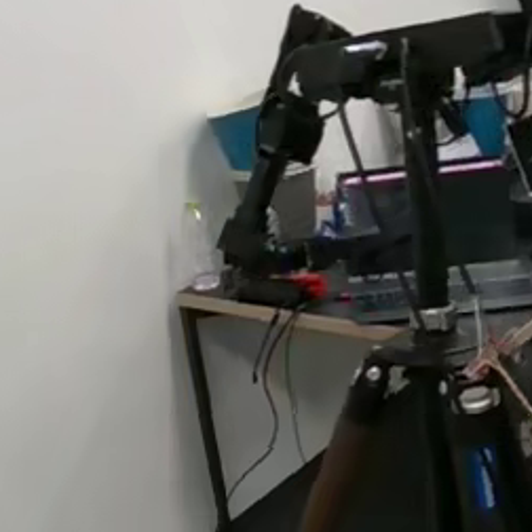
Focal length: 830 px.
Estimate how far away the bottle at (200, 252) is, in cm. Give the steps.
Real size ≈ 20.4 cm
Opposite edges: (190, 201), (208, 290)
Size in pixels = √((208 - 190)² + (290 - 201)²) = 91 px
Depth = focal length · real size / size in pixels = 830 · 20.4 / 91 = 186.1 cm
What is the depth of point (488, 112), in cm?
243.4
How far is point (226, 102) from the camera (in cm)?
190.6
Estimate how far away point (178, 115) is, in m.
1.80
